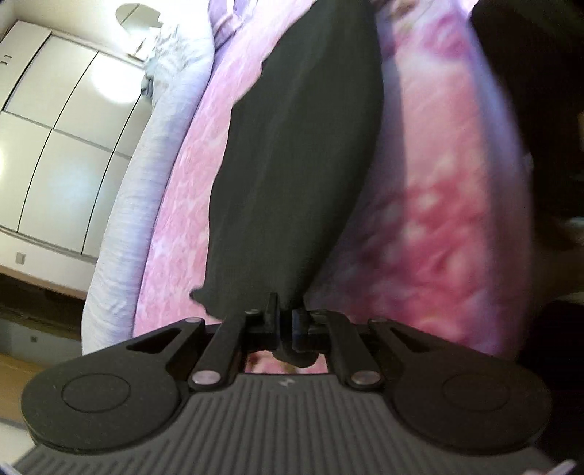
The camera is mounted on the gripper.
**Question:** Tell me how far into the scene the point at (107,279) sits, measured from the camera. Tell me briefly.
**Answer:** Around 0.713 m.

**Question:** Depth reading at the point at (450,331)? Tell me briefly.
**Answer:** Roughly 0.140 m from the viewpoint.

**Question:** What's the straight distance from the point at (179,289) over to the point at (450,331)? Tell me briefly.
**Answer:** Estimated: 0.449 m.

**Question:** Calculate the distance from the point at (371,108) to the point at (200,467). Tell me briefly.
**Answer:** ~0.215 m

